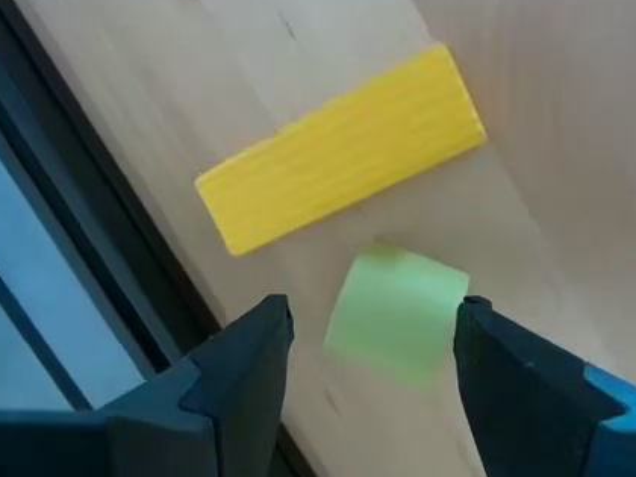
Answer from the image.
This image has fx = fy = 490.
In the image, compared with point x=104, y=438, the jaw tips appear higher.
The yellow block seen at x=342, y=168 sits 38 millimeters from the gripper's fingertips.
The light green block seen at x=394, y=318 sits 24 millimeters from the gripper's fingertips.
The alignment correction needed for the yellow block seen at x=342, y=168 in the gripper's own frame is 6 millimeters left and 29 millimeters up.
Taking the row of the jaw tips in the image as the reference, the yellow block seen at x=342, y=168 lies above it.
